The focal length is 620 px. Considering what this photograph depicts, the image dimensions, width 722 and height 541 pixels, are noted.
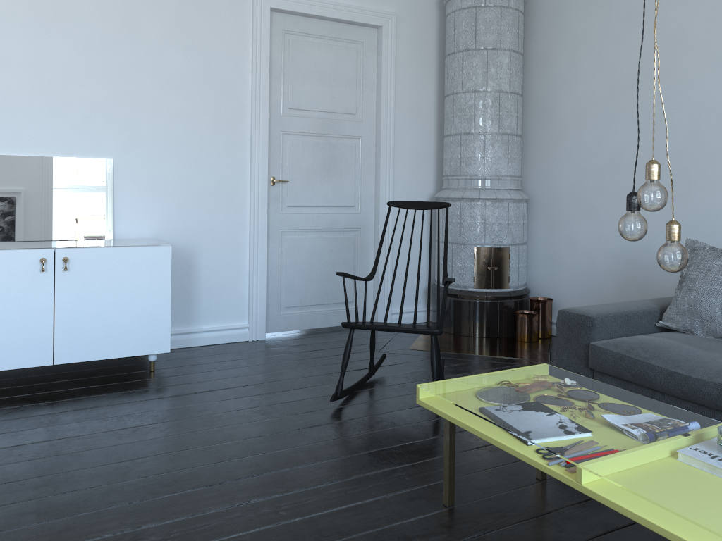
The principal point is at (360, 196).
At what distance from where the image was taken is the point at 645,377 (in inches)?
104

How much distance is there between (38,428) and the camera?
2.70 meters

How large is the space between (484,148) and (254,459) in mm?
2920

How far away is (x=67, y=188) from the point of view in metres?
3.77

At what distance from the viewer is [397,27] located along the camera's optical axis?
492 cm

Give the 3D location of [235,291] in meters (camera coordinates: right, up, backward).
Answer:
(-0.87, -0.66, -4.31)

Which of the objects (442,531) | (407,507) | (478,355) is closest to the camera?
(442,531)

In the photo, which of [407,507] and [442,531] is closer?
[442,531]

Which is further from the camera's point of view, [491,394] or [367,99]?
[491,394]

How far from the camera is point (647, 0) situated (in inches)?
158

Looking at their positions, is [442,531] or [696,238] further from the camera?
[696,238]

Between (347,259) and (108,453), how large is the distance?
8.39ft

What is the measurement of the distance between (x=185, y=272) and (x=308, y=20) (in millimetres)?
2038

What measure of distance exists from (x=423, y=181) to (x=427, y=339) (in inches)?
51.0

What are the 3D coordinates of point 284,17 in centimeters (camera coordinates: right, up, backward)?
(-56, 130, -452)

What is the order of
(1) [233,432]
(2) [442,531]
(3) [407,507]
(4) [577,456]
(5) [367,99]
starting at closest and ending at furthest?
(2) [442,531] < (3) [407,507] < (1) [233,432] < (5) [367,99] < (4) [577,456]

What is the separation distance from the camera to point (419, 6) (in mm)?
5029

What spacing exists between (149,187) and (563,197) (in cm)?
293

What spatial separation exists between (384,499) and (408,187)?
309 centimetres

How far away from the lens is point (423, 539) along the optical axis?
188 centimetres

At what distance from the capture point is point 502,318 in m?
4.56

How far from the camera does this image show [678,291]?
10.1 feet

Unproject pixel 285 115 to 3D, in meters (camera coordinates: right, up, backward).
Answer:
(-0.55, 0.59, -4.53)
